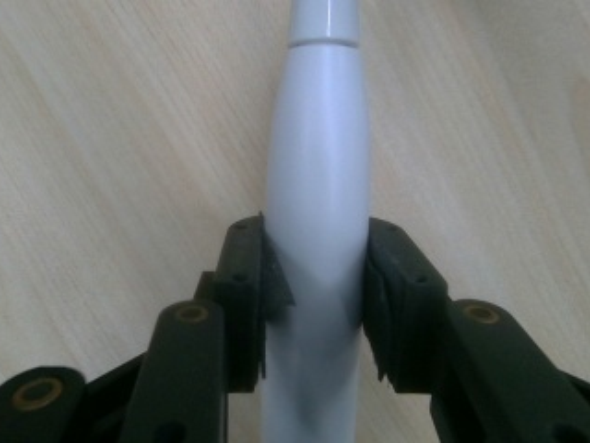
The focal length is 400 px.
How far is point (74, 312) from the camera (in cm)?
13.0
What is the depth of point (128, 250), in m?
0.13
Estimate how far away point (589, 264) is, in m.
0.14
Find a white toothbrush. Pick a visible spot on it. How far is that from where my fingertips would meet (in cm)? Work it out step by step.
Where the fingertips would meet: pixel (305, 252), depth ≈ 11.2 cm
White toothbrush: pixel (318, 194), depth ≈ 8.4 cm
Ahead = object depth - fingertip depth = 8.4 - 11.2 = -2.8 cm
Right of the fingertips ≈ 0.0 cm
Down from the fingertips ≈ -1.4 cm
Distance = √(ahead² + right² + down²) = √((-2.8)² + 0.0² + (-1.4)²) = 3.1 cm
